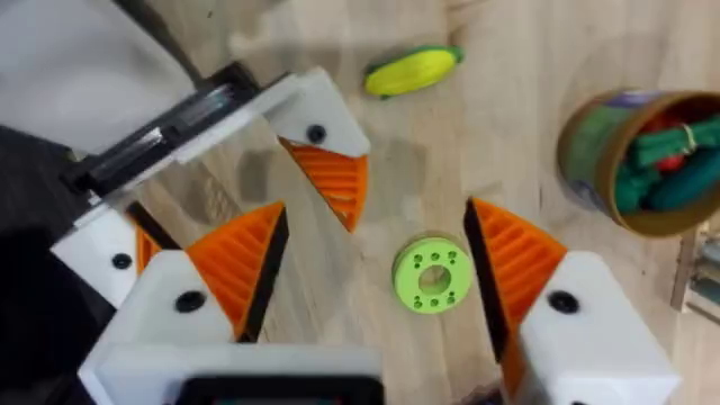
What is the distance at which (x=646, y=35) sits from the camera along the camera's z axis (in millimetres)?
424

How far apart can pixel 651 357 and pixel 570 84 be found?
15.43 inches

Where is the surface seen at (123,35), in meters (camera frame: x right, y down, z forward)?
(-0.089, -0.059, 0.151)

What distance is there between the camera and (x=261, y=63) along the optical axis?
1.225 feet

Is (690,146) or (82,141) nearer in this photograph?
(82,141)

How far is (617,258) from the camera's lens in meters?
0.511

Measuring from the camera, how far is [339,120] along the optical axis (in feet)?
0.737

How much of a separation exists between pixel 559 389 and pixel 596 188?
0.336 metres

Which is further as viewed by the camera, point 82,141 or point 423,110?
point 423,110

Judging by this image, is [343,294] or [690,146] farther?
[343,294]

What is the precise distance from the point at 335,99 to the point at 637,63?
0.381 meters

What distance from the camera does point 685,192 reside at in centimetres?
39.9

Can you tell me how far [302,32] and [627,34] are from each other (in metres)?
0.330

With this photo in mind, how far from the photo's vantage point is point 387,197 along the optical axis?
436 mm

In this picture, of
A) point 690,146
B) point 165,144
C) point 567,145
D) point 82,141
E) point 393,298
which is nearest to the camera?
point 82,141

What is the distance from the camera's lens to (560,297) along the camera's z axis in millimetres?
120

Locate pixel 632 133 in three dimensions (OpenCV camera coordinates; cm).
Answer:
(22.6, -5.4, 34.7)

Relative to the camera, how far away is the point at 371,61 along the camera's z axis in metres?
0.389

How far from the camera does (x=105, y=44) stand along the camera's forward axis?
0.478ft

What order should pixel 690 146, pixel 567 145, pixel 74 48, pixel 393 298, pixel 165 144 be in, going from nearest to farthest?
pixel 74 48
pixel 165 144
pixel 690 146
pixel 567 145
pixel 393 298

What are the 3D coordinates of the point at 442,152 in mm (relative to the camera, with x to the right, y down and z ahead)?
(81, -46, 430)

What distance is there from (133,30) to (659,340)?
69.3 cm

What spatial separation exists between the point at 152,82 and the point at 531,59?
36.2 centimetres
